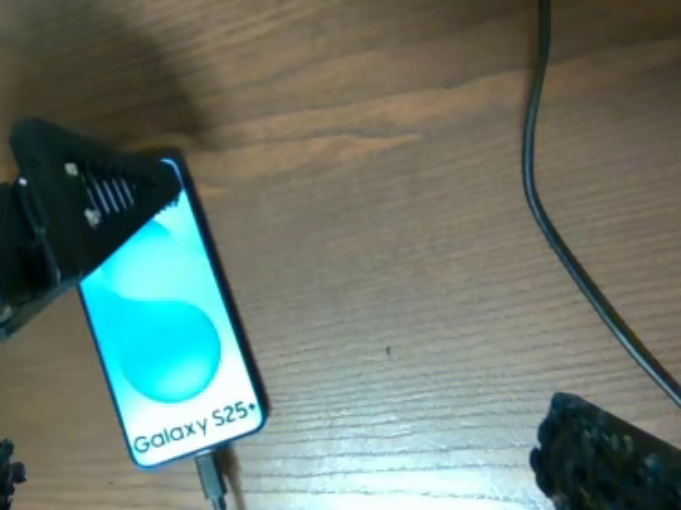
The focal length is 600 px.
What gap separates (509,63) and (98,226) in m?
0.203

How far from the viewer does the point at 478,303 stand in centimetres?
29.6

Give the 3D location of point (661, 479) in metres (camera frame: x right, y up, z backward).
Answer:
(0.037, -0.026, -0.076)

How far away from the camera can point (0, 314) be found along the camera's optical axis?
0.719ft

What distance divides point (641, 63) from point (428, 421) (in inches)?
7.44

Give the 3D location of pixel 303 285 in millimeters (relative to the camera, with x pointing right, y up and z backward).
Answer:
(-20, -16, -313)

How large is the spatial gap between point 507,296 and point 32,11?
0.326 m

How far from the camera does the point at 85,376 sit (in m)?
0.340

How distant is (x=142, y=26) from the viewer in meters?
0.333

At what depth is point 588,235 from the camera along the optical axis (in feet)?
0.942

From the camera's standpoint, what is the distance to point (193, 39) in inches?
12.87

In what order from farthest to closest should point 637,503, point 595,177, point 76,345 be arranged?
point 76,345 > point 595,177 > point 637,503

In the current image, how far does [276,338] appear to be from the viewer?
1.037 feet

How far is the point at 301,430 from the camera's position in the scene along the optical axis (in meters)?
0.313

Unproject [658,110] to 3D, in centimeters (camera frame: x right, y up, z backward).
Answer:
(13.7, 6.3, -28.2)

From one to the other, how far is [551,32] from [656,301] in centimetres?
13.0

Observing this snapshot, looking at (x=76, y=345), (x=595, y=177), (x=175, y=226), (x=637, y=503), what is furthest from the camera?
(x=76, y=345)

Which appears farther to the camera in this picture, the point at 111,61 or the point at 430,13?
the point at 111,61

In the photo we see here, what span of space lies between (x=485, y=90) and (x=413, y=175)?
5.1 centimetres

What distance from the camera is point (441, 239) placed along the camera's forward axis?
30.0cm

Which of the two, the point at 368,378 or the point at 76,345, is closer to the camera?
the point at 368,378

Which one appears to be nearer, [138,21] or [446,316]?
[446,316]

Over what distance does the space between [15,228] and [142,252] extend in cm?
11.1
